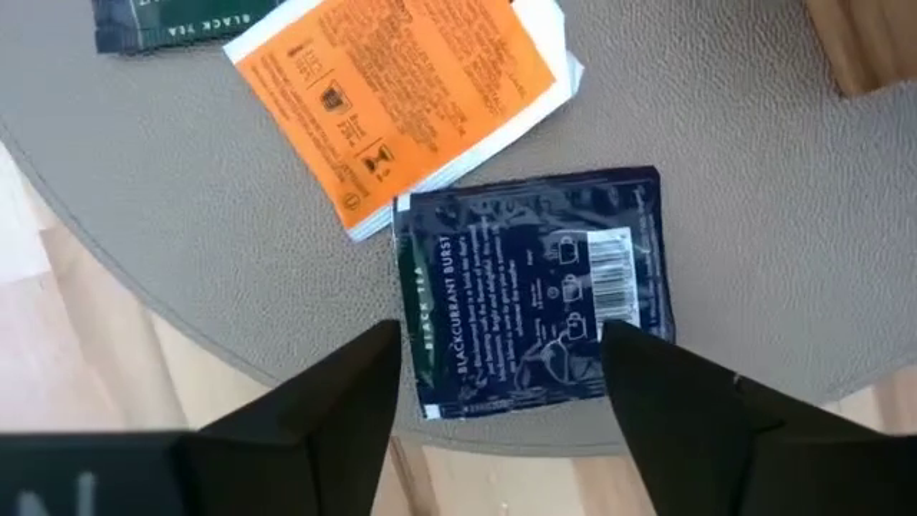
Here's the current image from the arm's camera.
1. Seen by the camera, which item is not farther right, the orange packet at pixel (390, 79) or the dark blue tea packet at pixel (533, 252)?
the orange packet
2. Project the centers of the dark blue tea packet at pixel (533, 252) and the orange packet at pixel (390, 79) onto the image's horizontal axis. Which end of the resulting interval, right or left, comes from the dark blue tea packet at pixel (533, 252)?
right
